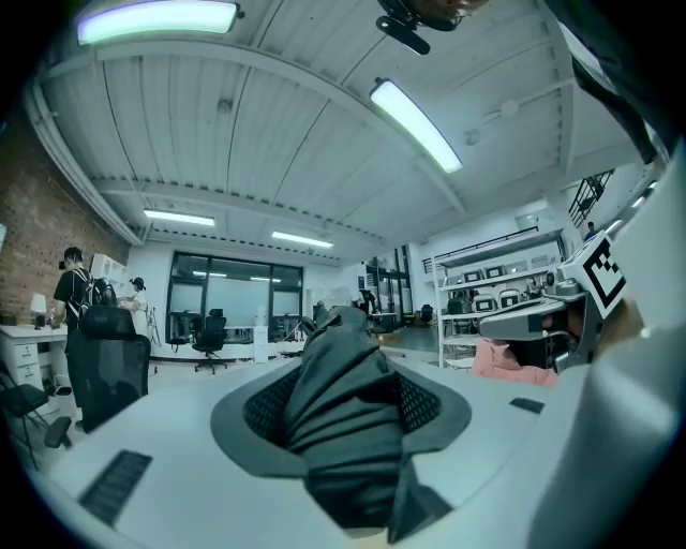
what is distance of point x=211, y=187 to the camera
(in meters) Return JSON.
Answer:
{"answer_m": 1.84}
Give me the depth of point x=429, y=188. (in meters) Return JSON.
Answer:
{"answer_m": 2.20}
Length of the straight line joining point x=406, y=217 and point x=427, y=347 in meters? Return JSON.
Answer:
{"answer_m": 2.99}
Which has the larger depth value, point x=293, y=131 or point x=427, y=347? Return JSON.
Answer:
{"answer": "point x=427, y=347"}
